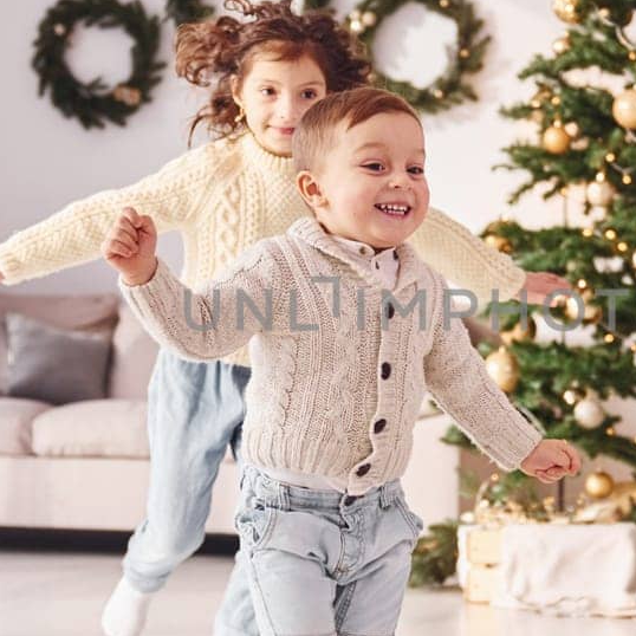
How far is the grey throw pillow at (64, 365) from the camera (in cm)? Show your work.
Edge pixels: (5, 359), (111, 359)
Real span ≈ 31.6 cm
Span in pixels = 111 - 5 = 106 px
Focal length ≈ 1890 px
Depth = focal length × real span / span in pixels = 1890 × 31.6 / 106 = 563.4 cm
